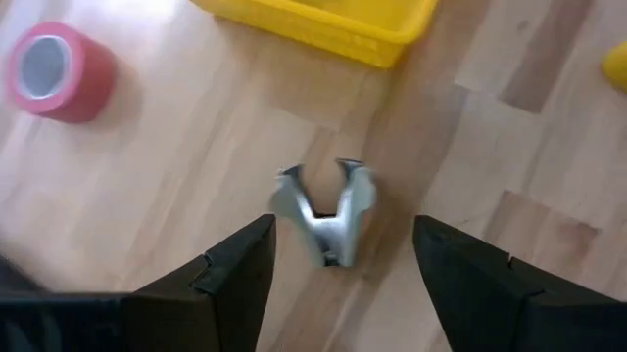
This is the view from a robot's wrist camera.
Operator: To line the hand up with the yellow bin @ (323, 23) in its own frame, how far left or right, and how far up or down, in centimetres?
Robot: Left 0.7 centimetres and up 7.2 centimetres
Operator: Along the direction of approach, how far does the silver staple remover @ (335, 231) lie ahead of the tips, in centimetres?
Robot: 5.1 centimetres
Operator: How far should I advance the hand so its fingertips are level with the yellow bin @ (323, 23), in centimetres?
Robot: 5.7 centimetres
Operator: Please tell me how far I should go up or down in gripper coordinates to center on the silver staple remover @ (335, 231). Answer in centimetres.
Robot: Down 2.7 centimetres
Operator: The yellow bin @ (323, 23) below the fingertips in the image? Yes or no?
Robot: No
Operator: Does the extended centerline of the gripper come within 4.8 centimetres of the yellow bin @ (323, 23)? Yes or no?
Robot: No
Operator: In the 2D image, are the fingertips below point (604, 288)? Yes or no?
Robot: No
